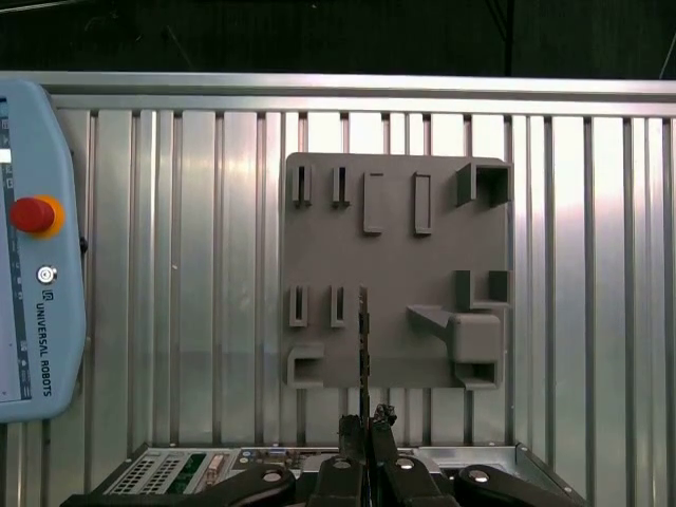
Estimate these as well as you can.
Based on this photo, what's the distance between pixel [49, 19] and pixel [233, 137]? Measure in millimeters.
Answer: 1239
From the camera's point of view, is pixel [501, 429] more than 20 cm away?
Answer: yes
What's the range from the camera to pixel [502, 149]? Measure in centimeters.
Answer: 40.3
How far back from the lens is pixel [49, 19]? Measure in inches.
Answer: 47.4
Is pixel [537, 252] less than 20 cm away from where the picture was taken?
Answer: no
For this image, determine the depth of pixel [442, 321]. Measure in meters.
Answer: 0.298
